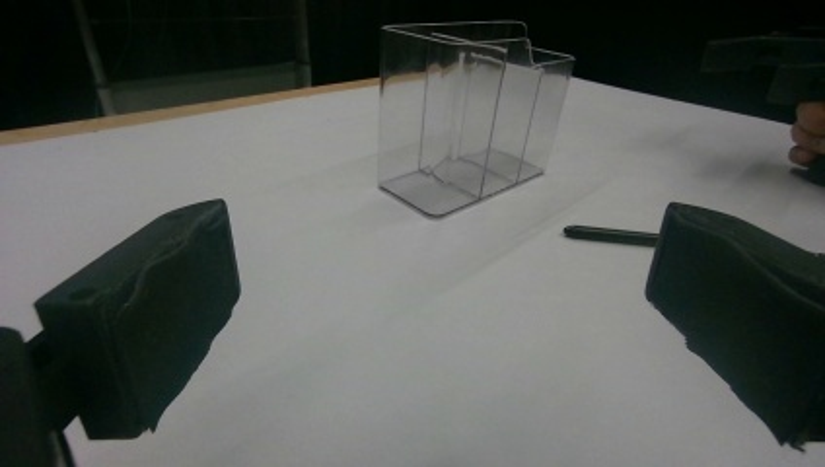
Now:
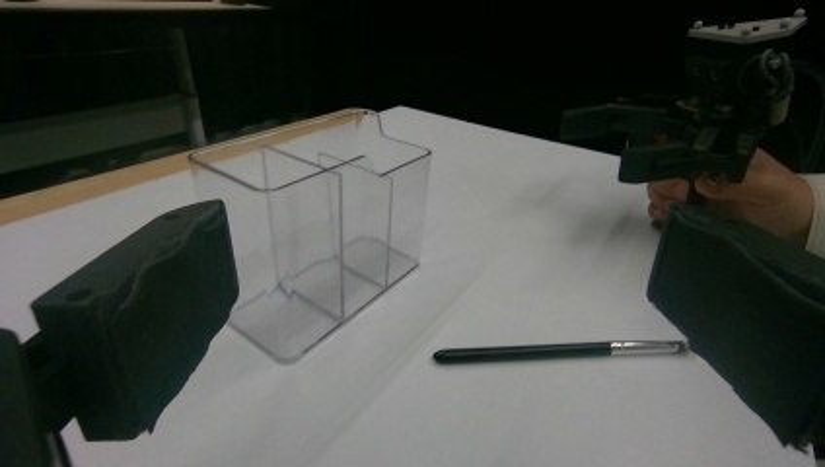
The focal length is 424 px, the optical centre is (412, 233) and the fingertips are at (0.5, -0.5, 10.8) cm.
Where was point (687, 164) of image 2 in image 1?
out of view
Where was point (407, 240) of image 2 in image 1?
[537, 154]
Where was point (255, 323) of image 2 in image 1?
[406, 191]
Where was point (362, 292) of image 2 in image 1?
[495, 184]
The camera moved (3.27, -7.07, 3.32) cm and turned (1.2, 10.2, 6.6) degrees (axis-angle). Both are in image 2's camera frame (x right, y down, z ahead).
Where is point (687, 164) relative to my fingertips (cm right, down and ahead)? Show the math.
In image 1: out of view, so can't triangulate
Depth ≈ 27.3 cm
Right of the camera ≈ 17.9 cm
Down from the camera ≈ -4.5 cm
Offset = (right, down, depth) − fingertips = (17.9, -4.5, 27.3) − (0.5, -0.5, 10.8) = (17.4, -4.0, 16.5) cm
Between the fingers? no
